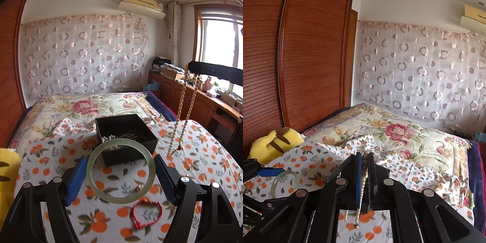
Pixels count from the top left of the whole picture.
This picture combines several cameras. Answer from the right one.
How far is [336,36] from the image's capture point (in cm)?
102.3

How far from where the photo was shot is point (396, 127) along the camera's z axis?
1217mm

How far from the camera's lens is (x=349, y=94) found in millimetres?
2371

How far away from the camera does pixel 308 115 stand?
106.9 centimetres

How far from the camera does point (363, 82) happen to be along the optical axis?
2268mm

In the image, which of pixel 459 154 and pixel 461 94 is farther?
pixel 461 94

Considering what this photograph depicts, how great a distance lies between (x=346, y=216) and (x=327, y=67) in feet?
3.78

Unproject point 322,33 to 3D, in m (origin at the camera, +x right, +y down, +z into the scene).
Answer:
(-0.361, -0.756, 0.873)

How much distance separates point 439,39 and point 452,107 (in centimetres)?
105.6

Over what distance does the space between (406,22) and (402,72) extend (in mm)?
885

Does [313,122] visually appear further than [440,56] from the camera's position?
No

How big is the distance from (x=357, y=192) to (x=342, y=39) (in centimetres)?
137.9

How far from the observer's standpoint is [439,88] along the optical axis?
1.65 m

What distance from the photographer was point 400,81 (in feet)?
6.32

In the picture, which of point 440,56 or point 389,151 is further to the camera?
point 440,56

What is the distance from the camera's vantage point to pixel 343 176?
86 millimetres

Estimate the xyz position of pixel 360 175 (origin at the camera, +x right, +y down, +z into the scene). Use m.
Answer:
(-0.003, 0.039, 0.088)
